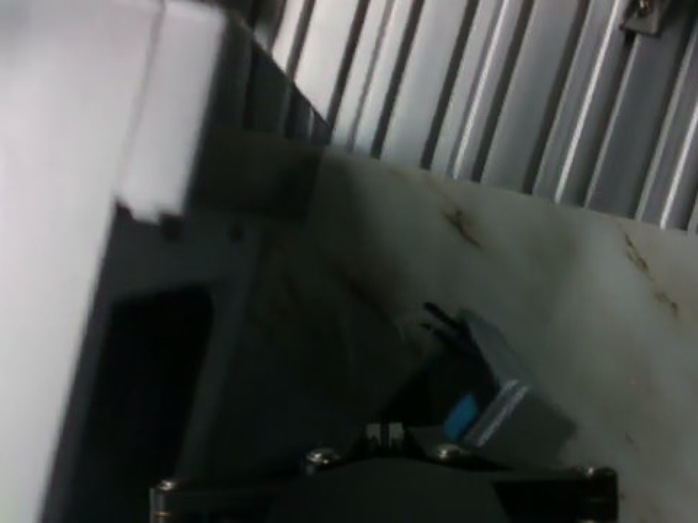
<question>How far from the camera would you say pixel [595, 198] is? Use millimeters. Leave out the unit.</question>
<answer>463</answer>
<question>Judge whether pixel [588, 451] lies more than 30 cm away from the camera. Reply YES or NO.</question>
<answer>YES</answer>
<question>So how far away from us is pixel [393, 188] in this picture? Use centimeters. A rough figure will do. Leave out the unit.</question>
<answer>48</answer>
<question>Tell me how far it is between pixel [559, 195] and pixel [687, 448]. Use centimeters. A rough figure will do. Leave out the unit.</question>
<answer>20</answer>
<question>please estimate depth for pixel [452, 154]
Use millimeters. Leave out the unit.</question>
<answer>475</answer>
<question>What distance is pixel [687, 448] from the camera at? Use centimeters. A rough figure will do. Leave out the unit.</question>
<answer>45</answer>
